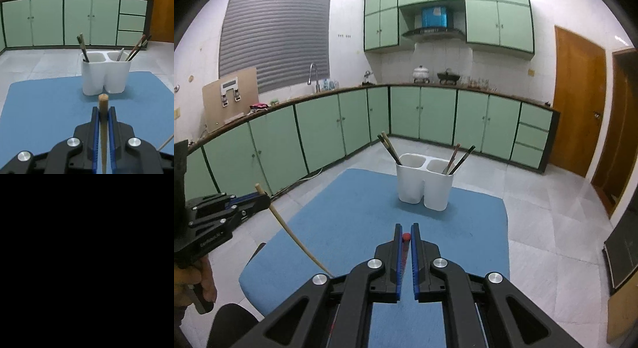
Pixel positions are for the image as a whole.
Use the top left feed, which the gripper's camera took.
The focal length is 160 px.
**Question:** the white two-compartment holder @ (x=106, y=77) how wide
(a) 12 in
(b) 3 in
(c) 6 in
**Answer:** c

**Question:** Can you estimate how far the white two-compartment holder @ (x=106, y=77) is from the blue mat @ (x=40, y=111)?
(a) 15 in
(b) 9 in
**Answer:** b

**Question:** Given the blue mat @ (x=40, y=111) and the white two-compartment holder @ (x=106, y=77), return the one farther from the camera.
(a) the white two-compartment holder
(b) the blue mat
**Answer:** a

